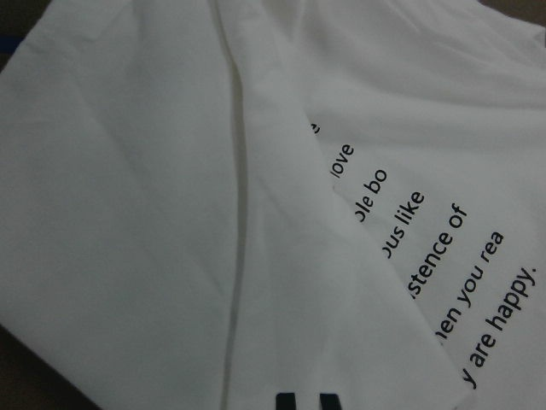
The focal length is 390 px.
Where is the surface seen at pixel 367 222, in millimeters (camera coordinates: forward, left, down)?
(214, -51, 10)

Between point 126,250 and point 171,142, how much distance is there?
5.4 centimetres

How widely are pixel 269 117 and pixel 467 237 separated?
12.6cm

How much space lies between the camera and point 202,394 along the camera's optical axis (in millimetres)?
177

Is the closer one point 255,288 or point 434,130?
point 255,288

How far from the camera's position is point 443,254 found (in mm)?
215

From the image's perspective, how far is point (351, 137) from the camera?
0.222 metres

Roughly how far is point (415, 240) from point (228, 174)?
0.356 feet

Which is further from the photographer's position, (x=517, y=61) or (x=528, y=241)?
(x=517, y=61)

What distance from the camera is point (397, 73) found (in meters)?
0.232

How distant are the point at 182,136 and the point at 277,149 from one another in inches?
1.84

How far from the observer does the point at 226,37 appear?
20.3cm

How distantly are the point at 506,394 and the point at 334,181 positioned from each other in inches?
5.61

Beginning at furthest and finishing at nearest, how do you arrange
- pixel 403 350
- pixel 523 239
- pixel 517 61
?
pixel 517 61
pixel 523 239
pixel 403 350

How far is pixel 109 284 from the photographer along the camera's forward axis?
6.91 inches

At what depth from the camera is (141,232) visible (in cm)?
18.0

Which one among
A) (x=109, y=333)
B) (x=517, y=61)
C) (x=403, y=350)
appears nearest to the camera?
(x=109, y=333)

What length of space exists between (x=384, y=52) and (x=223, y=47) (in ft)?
0.316

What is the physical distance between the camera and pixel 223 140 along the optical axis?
193 millimetres

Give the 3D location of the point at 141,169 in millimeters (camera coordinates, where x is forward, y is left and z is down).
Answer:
(182, 61, -16)

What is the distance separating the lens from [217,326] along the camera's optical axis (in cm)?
18.1

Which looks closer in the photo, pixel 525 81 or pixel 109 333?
pixel 109 333

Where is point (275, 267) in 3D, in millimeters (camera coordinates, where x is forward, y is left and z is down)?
(191, -1, 31)
